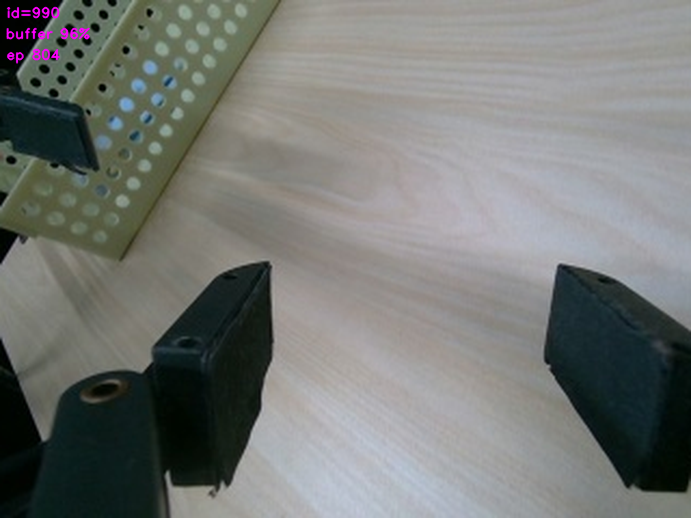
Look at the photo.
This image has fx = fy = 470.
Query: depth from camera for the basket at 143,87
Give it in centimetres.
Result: 32.5 centimeters
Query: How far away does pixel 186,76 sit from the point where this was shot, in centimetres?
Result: 34.1 centimeters
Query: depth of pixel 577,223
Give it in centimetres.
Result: 16.1 centimeters
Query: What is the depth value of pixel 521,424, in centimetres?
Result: 14.8 centimeters
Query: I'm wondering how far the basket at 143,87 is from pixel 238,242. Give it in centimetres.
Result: 14.0 centimeters
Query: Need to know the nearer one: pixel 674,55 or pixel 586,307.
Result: pixel 586,307
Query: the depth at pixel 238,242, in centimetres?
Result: 27.8 centimeters
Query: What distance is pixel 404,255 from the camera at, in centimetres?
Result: 20.1 centimeters
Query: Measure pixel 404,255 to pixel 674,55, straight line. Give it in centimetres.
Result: 12.3 centimeters
